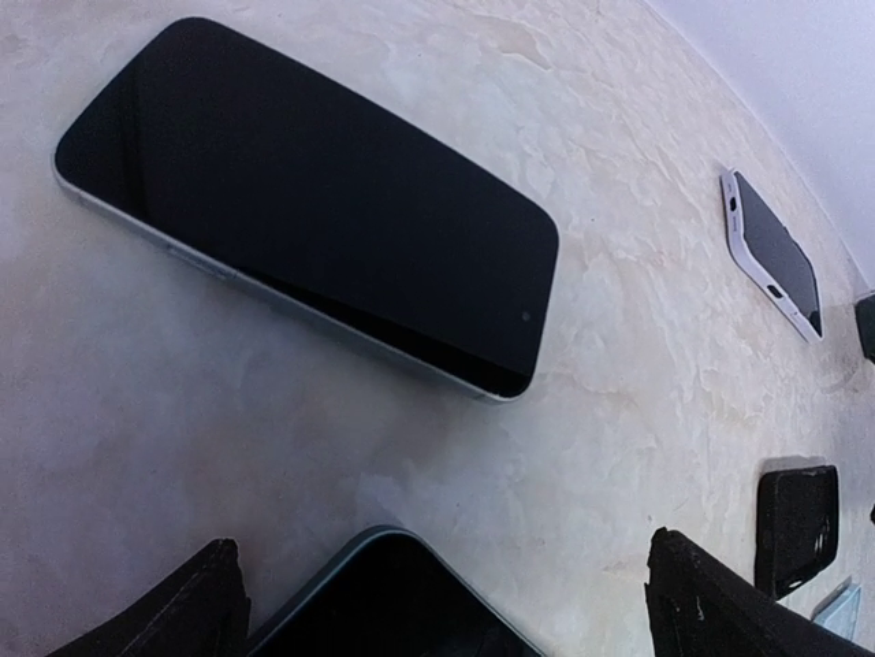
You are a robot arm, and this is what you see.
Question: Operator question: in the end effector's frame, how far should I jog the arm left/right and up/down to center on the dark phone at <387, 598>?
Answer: It's 1.4 centimetres to the left and 2.1 centimetres down in the gripper's frame.

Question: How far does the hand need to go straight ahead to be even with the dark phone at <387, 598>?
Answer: Approximately 0.5 centimetres.

